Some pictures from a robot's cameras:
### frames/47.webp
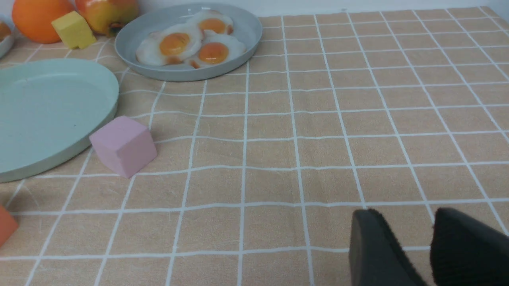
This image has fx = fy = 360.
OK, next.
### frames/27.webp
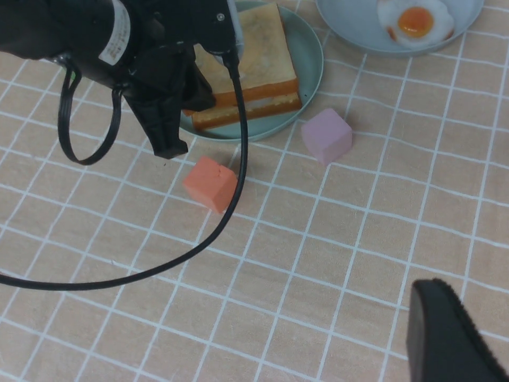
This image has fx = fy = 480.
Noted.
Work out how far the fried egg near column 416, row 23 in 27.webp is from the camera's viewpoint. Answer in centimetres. approx. 51.8cm
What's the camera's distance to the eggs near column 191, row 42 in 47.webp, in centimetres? approx. 45.9cm
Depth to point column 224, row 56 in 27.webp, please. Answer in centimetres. approx. 36.6cm
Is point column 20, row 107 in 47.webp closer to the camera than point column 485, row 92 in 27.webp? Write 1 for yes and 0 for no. 1
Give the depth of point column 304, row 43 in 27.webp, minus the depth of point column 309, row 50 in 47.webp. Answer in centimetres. 7.5cm
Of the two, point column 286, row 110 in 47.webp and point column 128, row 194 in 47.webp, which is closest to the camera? point column 128, row 194 in 47.webp
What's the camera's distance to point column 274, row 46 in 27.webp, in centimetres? approx. 48.4cm
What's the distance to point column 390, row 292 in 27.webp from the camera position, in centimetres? approx. 40.7cm
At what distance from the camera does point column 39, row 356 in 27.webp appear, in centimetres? approx. 43.3cm
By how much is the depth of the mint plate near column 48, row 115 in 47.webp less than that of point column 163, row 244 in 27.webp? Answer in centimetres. 8.3cm
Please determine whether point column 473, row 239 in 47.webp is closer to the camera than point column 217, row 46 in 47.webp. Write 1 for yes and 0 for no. 1
